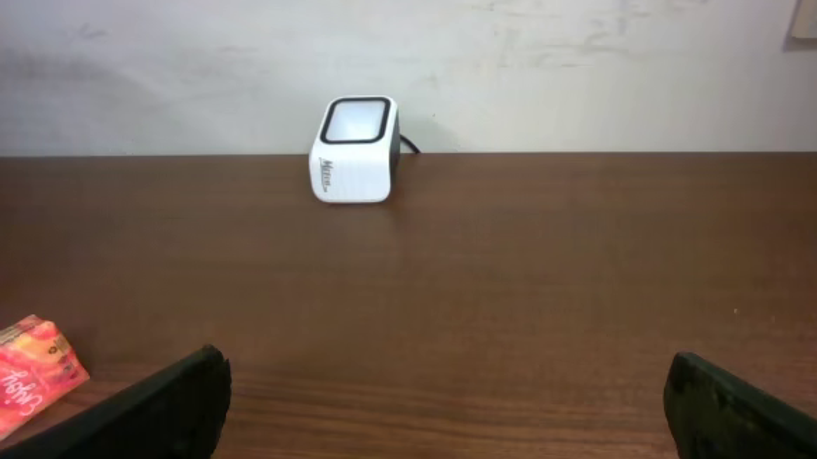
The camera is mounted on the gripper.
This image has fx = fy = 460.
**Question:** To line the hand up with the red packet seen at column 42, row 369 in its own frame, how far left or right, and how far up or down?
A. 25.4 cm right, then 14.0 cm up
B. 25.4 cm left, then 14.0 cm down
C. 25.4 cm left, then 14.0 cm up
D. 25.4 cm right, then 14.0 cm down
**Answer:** B

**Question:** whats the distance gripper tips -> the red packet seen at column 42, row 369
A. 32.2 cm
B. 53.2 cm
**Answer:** A

